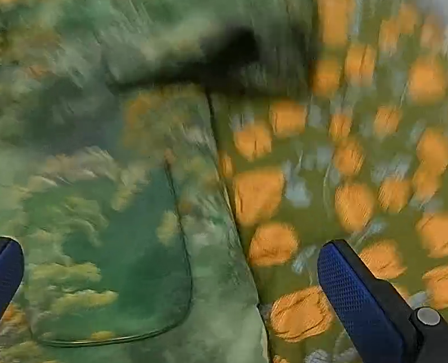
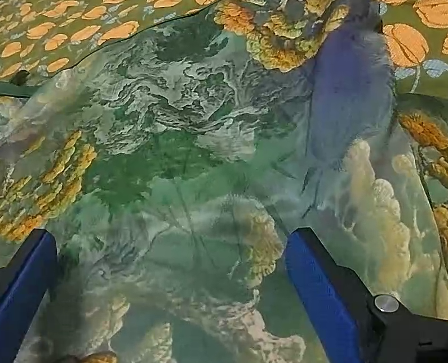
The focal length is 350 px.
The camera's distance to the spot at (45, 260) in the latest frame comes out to 9.9 cm.
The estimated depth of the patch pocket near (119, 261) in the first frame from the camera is 25.4 cm.
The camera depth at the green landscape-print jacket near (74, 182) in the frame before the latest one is 29.3 cm.
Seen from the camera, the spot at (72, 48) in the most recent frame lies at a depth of 37.4 cm.
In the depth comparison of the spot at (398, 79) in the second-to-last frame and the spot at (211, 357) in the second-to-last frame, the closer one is the spot at (211, 357) in the second-to-last frame.
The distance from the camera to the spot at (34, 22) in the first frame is 42.3 cm.
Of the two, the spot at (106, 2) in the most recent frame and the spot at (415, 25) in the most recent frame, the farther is the spot at (106, 2) in the most recent frame.
